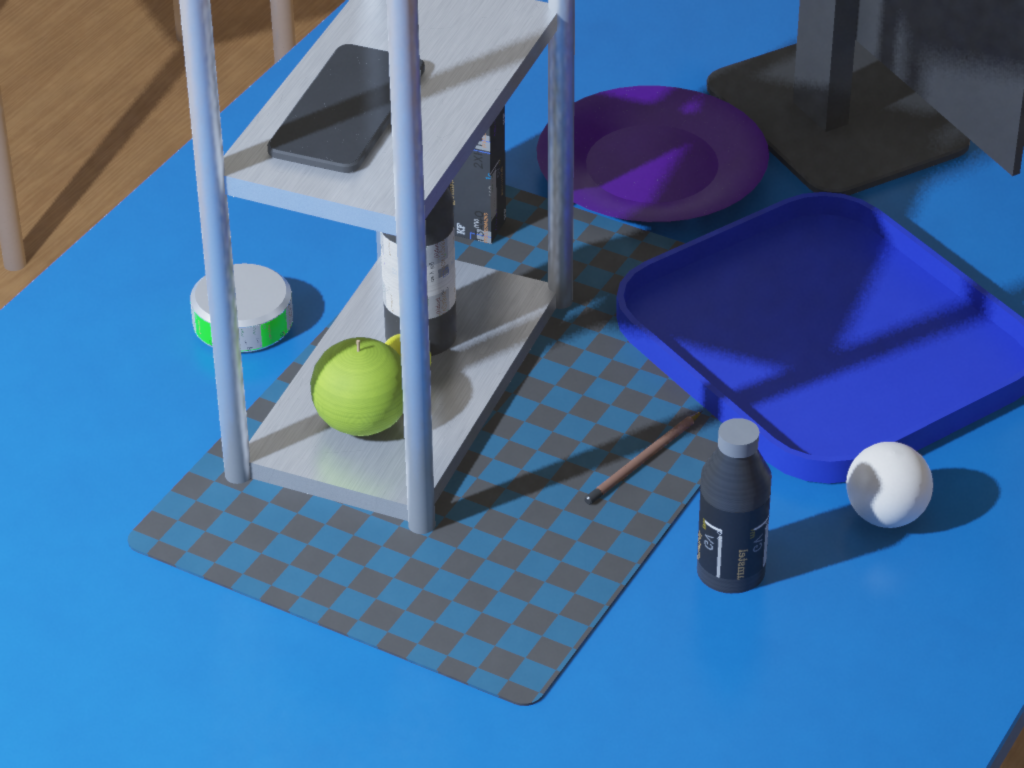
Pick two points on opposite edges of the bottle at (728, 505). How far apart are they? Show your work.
Actual span ~ 5.1 cm
Edges: (700, 503), (769, 508)
Span in pixels = sqrt((769 - 700)**2 + (508 - 503)**2) = 69 px
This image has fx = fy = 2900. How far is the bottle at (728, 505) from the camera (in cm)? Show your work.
Depth = focal length * actual span / span in pixels = 2900 * 5.1 / 69 = 214.3 cm
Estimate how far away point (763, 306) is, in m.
2.474
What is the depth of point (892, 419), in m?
2.361
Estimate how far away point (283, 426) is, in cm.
233.9
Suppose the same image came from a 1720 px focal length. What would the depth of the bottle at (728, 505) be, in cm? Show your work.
Depth = focal length * actual span / span in pixels = 1720 * 5.1 / 69 = 127.1 cm
